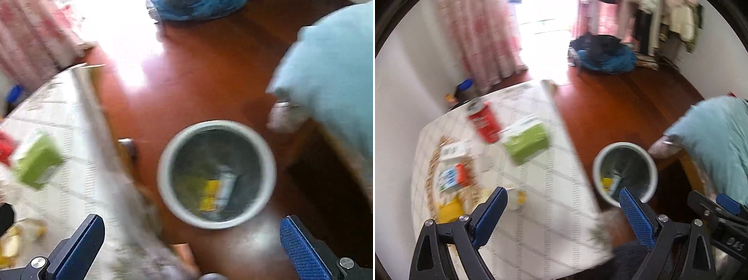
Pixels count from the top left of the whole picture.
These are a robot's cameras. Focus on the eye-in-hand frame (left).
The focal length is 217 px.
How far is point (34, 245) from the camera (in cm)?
28.9
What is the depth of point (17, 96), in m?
0.964
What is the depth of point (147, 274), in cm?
27.7
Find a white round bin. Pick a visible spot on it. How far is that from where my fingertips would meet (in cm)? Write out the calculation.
Where the fingertips would meet: at (192, 214), depth ≈ 12.9 cm
White round bin: at (216, 174), depth ≈ 69.6 cm
Ahead = object depth - fingertip depth = 69.6 - 12.9 = 56.7 cm
Right of the fingertips ≈ 8.1 cm
Down from the fingertips ≈ 2.7 cm
Distance = √(ahead² + right² + down²) = √(56.7² + 8.1² + 2.7²) = 57.3 cm
